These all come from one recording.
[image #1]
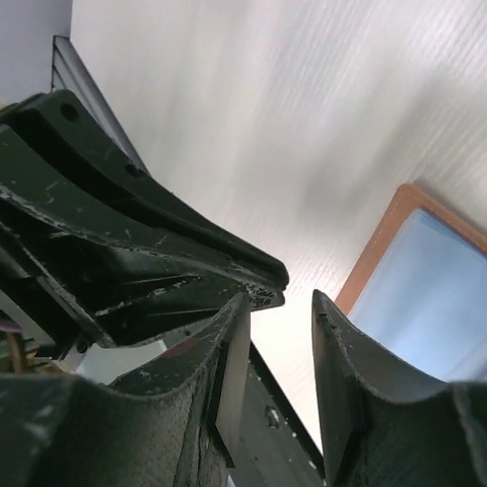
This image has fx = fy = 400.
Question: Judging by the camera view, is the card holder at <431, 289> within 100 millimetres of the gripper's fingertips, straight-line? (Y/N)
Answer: Y

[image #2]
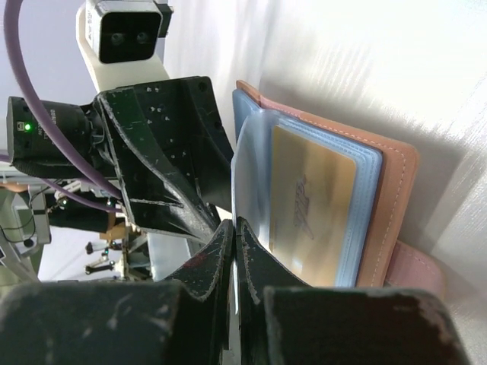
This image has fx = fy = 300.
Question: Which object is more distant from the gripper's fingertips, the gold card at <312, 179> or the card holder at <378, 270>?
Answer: the card holder

